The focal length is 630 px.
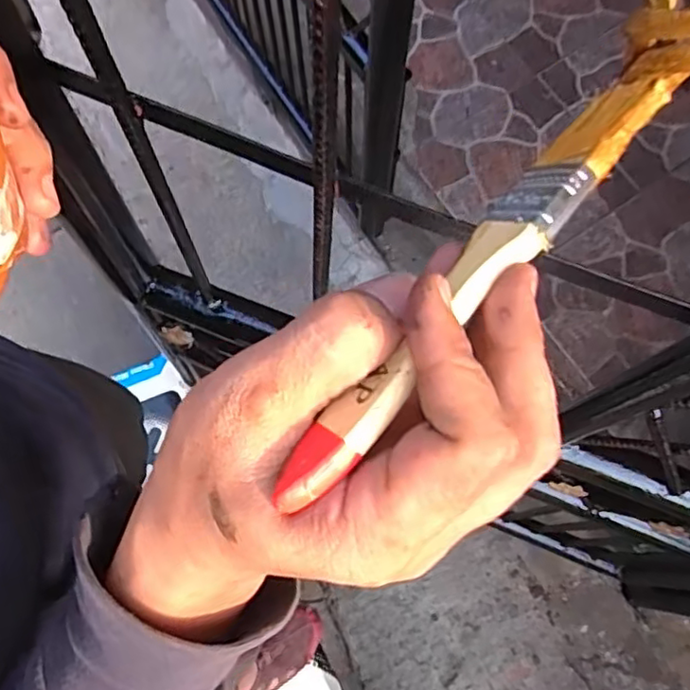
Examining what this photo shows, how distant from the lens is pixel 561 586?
134.1 cm

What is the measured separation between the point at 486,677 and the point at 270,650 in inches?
21.91

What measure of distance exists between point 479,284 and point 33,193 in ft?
0.473

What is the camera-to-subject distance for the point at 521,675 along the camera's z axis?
1.309 metres

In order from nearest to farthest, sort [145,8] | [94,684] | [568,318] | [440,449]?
[440,449] → [94,684] → [568,318] → [145,8]

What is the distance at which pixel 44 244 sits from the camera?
227 mm

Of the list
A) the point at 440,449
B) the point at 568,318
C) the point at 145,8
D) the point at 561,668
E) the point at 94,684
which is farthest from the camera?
the point at 145,8

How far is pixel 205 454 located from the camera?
164 mm

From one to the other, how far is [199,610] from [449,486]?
0.335 feet

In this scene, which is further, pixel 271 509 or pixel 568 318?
pixel 568 318

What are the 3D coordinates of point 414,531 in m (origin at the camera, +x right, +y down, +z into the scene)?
(0.016, 0.043, 0.148)

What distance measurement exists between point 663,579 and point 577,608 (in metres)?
0.291

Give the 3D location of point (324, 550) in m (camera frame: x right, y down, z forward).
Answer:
(-0.005, 0.049, 0.151)

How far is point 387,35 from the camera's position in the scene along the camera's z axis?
0.871 m

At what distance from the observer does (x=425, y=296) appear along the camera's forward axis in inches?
6.07

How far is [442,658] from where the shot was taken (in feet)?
4.255

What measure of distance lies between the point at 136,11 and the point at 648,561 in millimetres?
1869

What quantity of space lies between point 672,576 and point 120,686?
108.0 cm

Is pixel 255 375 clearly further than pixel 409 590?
No

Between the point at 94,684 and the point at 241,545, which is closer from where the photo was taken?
the point at 241,545

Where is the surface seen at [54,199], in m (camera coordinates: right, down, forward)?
(-0.096, -0.048, 0.210)

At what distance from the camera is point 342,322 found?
0.503 ft

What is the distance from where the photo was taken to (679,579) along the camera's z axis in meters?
1.028
